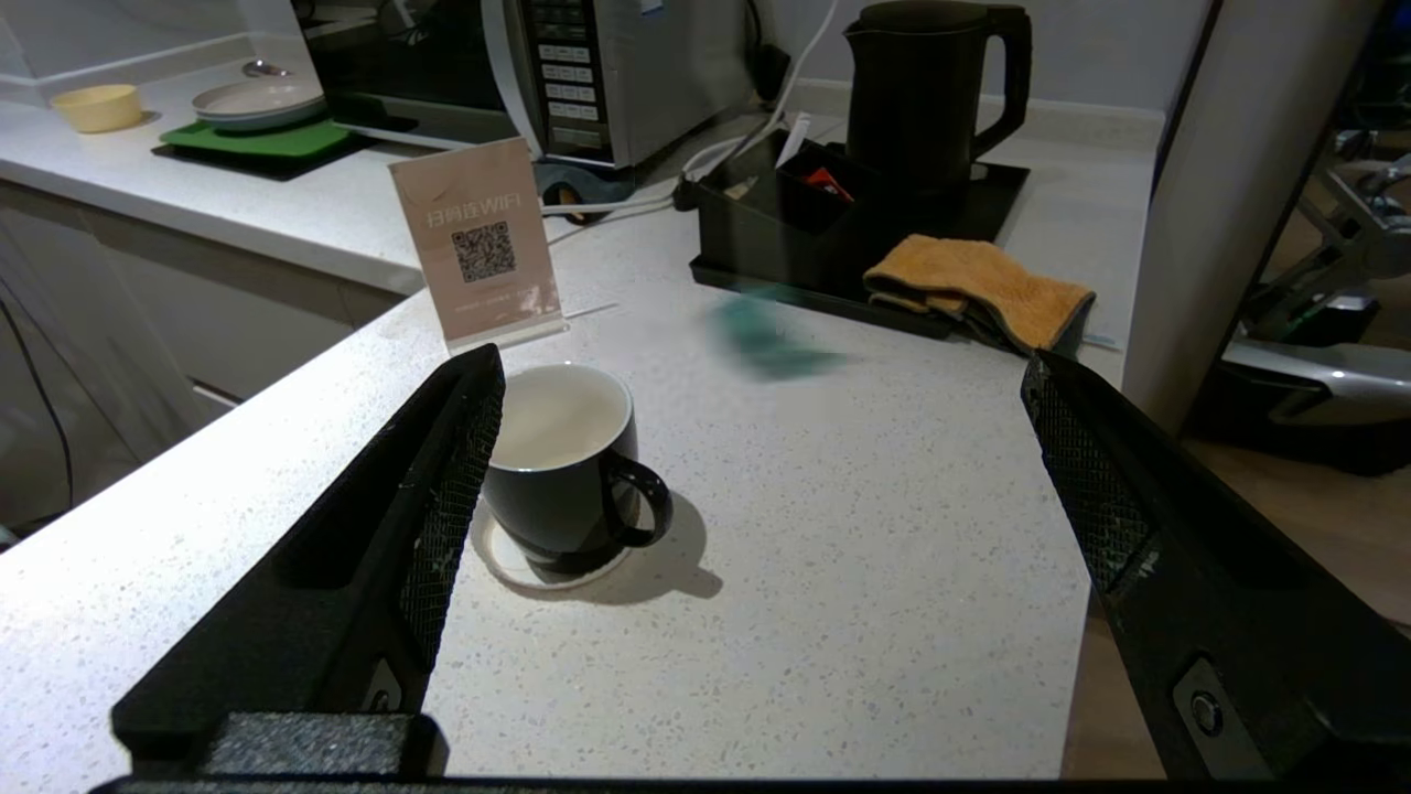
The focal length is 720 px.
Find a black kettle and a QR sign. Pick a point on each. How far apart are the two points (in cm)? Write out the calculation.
Black kettle: at (918, 40), depth ≈ 61.6 cm
QR sign: at (482, 244), depth ≈ 55.9 cm
Difference in the image plane ≈ 40.2 cm
Depth difference = 61.6 - 55.9 = 5.7 cm
Straight-line distance = √(difference in the image plane² + depth difference²) = √(40.2² + 5.7²) = 40.6 cm
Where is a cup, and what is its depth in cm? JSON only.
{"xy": [566, 478], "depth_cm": 35.4}
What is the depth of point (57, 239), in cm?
114.8
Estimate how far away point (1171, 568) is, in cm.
8.9
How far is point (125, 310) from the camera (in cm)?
119.0
